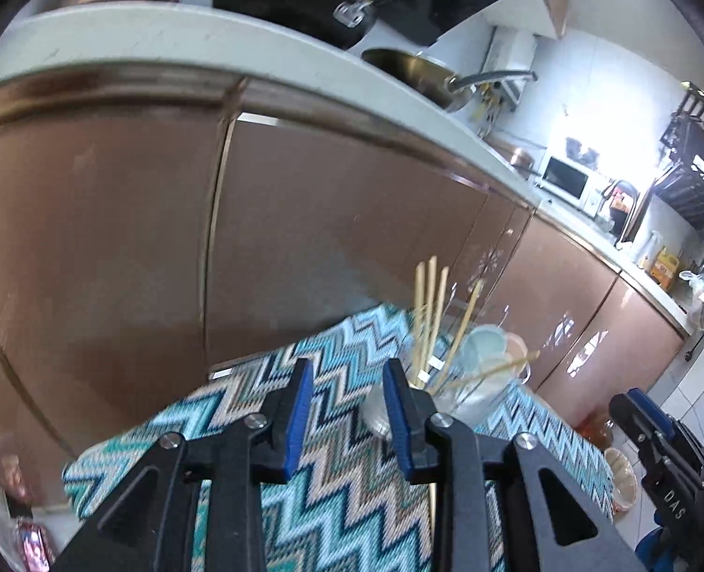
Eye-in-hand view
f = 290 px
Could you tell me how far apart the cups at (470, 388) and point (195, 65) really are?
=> Roughly 35.6cm
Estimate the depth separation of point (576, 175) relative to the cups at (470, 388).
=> Roughly 91.2cm
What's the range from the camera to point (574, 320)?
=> Roughly 90.7cm
